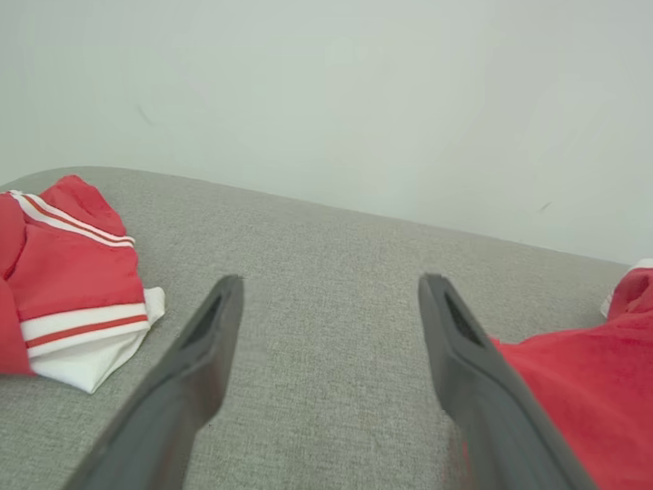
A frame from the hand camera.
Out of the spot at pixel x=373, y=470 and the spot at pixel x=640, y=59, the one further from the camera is the spot at pixel x=640, y=59.
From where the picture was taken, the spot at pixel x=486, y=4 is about 51.6 cm away.
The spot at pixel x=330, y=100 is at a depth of 56.6 cm.
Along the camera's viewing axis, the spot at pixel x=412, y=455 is 19.8 cm out.
